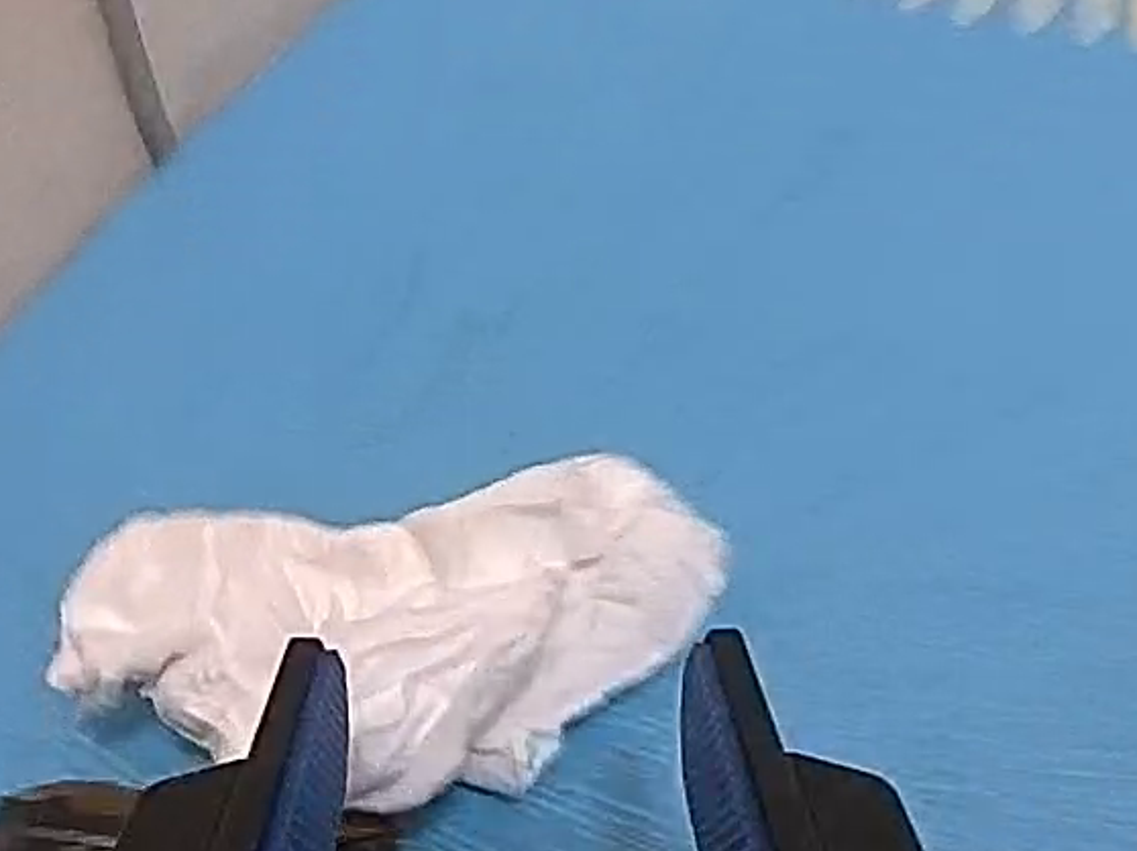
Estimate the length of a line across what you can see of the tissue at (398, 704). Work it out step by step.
Physical size ≈ 4.1 cm
Edges: (374, 521), (413, 809)
Size in pixels = √((413 − 374)² + (809 − 521)²) = 291 px
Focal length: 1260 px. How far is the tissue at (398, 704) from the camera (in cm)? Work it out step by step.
Distance = focal length × physical size ÷ size in pixels = 1260 × 4.1 ÷ 291 = 17.8 cm
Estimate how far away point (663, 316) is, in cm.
22.3
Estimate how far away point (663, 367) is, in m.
0.214
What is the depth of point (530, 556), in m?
0.168
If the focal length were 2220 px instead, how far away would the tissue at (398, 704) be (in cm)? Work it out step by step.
Distance = focal length × physical size ÷ size in pixels = 2220 × 4.1 ÷ 291 = 31.3 cm
